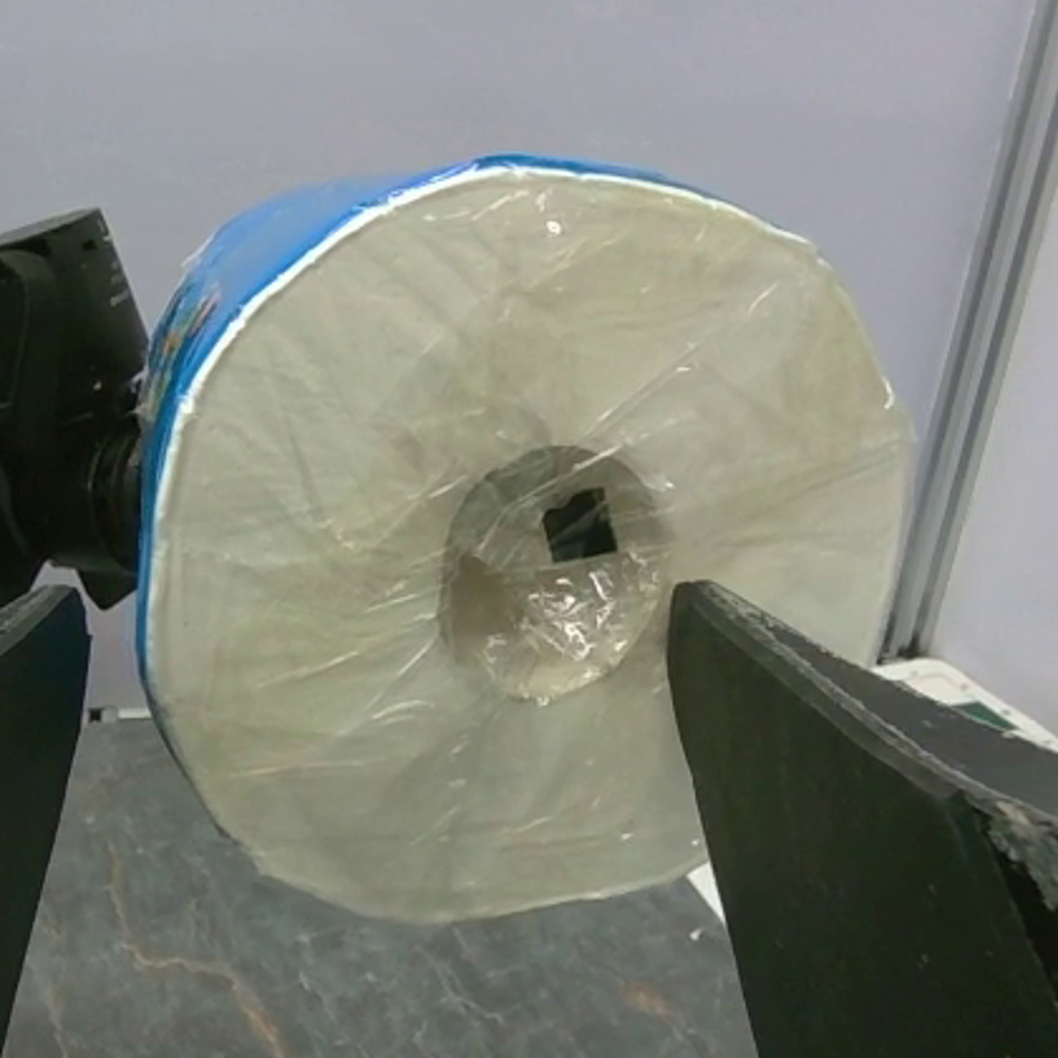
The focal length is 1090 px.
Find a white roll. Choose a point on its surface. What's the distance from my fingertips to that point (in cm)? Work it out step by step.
Where the fingertips would meet: at (376, 607), depth ≈ 14.9 cm
White roll: at (520, 401), depth ≈ 13.3 cm
Forward = object depth - fingertip depth = 13.3 - 14.9 = -1.6 cm
Right of the fingertips ≈ 1.8 cm
Down from the fingertips ≈ -2.7 cm
Straight-line distance = √(forward² + right² + down²) = √((-1.6)² + 1.8² + (-2.7)²) = 3.6 cm
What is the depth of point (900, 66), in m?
0.731
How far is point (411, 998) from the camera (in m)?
0.501
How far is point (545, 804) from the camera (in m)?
0.151
